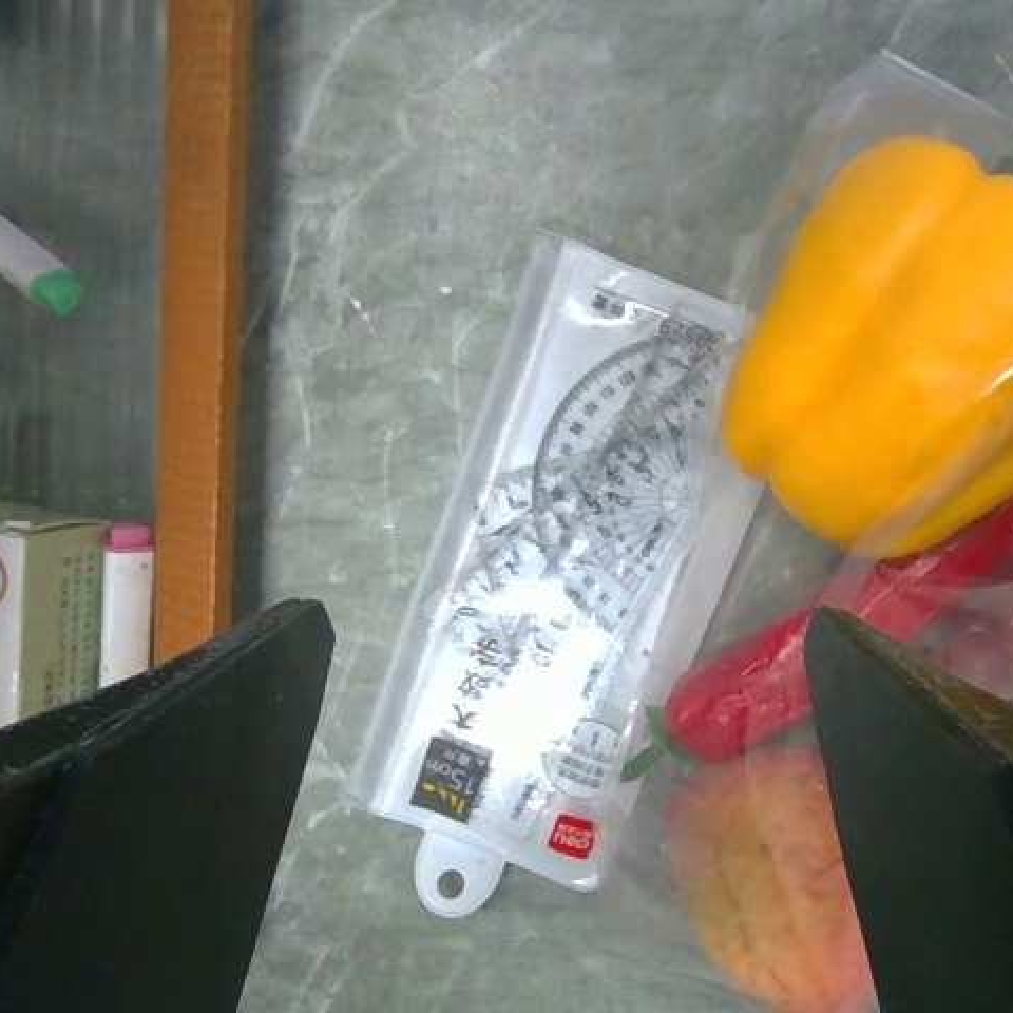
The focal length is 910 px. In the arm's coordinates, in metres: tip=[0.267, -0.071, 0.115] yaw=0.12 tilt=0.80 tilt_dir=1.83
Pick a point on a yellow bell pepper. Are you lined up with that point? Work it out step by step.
Yellow bell pepper: at (935, 364)
Spot straight below the gripper: (634, 538)
Gap right in the picture ≈ 0.065 m
Gap up in the picture ≈ 0.045 m
Picture right, in the arm's axes = (cos(yaw), sin(yaw)) = (cos(0.12), sin(0.12)) = (0.993, 0.120)
Picture up, in the arm's axes = (-sin(yaw), cos(yaw)) = (-0.120, 0.993)
Move = gap right × picture right + gap up × picture up = 0.065 × (0.993, 0.120) + 0.045 × (-0.120, 0.993) = (0.059, 0.052) m
New position = tip + move = (0.267, -0.071) + (0.059, 0.052) = (0.326, -0.019) m
Distance to move = √(0.059² + 0.052²) = 0.079 m
Lined up (within 0.02 m)? 0.079 ≥ 0.02, so no
